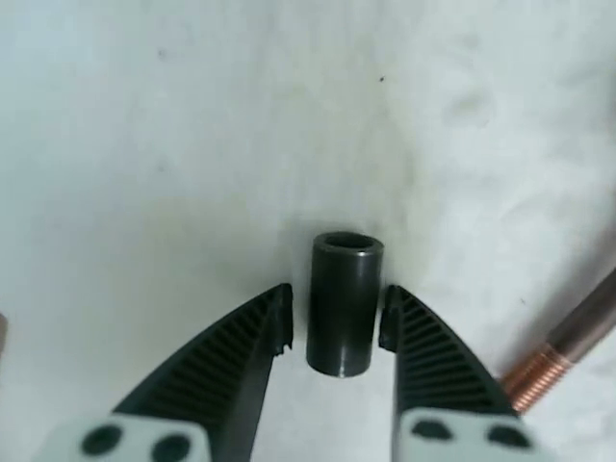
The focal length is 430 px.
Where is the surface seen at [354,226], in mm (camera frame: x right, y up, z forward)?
(11, 1, 124)

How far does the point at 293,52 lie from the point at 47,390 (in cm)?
14.1

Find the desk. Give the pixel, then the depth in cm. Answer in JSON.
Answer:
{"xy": [192, 115], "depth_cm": 11.7}

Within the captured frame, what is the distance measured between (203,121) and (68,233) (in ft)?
0.187

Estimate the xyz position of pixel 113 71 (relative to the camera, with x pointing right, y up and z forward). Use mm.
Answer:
(-54, 43, 117)

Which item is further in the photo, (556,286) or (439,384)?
(556,286)

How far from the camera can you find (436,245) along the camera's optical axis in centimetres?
12.1

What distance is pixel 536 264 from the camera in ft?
0.401

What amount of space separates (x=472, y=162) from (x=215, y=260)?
7.8 centimetres

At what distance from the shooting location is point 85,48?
11.6 centimetres

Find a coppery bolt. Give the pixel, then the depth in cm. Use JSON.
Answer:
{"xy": [566, 346], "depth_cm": 12.3}

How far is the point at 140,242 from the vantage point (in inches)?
5.20

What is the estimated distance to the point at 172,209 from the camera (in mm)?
126

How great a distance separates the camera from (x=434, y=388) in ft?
0.292

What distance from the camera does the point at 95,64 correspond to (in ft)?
0.383

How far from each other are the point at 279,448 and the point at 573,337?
9.7cm

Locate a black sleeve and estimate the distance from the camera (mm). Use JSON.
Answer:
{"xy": [344, 289], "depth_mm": 116}

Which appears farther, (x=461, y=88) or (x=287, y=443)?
(x=287, y=443)

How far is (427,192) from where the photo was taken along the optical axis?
11.8cm
